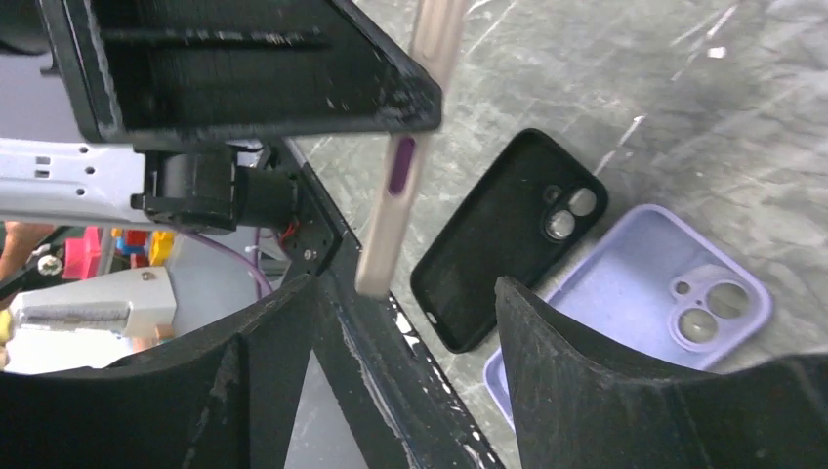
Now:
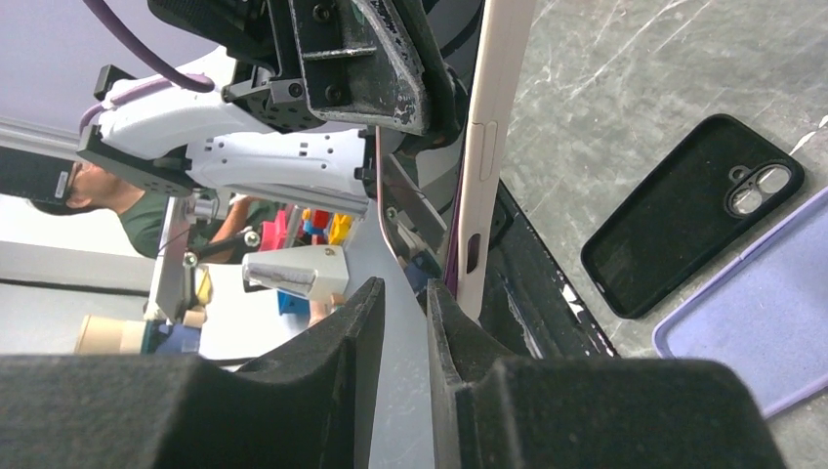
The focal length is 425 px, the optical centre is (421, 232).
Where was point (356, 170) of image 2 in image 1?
[134, 198]
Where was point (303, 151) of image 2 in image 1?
[42, 170]
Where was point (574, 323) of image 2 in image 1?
[410, 357]
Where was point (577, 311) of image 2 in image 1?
[412, 343]
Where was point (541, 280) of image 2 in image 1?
[374, 308]
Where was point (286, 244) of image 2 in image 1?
[102, 264]
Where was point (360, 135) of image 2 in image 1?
[137, 149]
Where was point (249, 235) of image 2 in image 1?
[45, 262]
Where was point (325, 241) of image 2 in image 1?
[146, 261]
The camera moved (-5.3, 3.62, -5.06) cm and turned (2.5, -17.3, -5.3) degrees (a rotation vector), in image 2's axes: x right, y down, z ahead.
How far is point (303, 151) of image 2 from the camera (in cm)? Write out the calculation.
Match in image 1: (42, 170)
Lens distortion: small
With the camera's turn undone = (42, 170) rotated by (-2.5, 17.3, 5.3) degrees = (234, 175)
Disparity in x = 234 - 303 = -69 px
Pixels from centre = 234 - 421 = -187 px
Depth = (focal length * move right - pixels from centre * move ahead) / disparity = (425 * (-5.3) - (-187) * (-5.06)) / (-69) = (-2252.5 - 946.22) / (-69) = -3198.72 / (-69) = 46.4 cm
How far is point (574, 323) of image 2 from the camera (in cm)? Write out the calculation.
Match in image 1: (410, 357)
Lens distortion: small
With the camera's turn undone = (410, 357) rotated by (-2.5, 17.3, 5.3) degrees = (529, 387)
Disparity in y = 387 - 323 = 64 px
Pixels from centre = 387 - 232 = 155 px
Depth = (focal length * move down - pixels from centre * move ahead) / disparity = (425 * 3.62 - 155 * (-5.06)) / 64 = (1538.5 - (-784.3)) / 64 = 2322.8 / 64 = 36.3 cm
